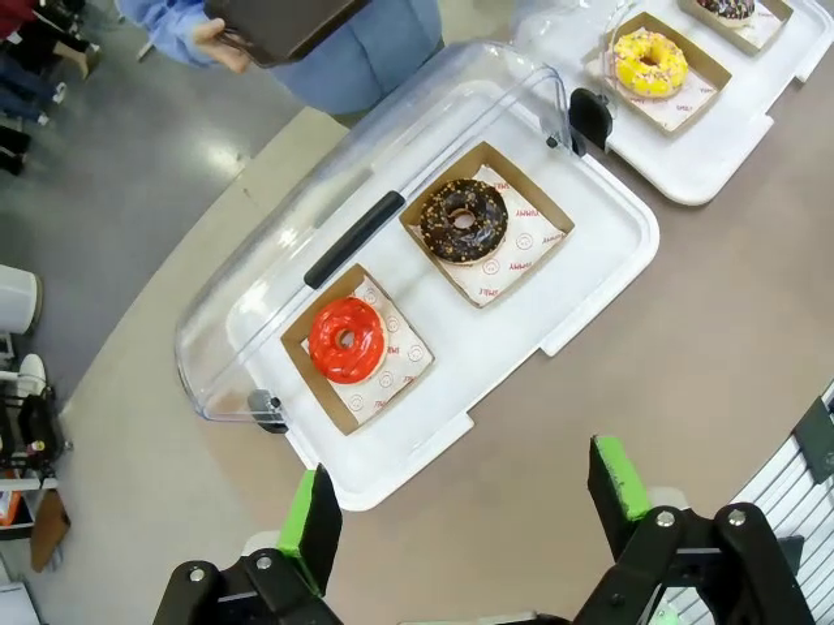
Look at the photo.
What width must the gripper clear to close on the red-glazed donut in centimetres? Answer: 8.6 cm
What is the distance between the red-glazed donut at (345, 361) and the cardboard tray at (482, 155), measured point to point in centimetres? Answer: 26.8 cm
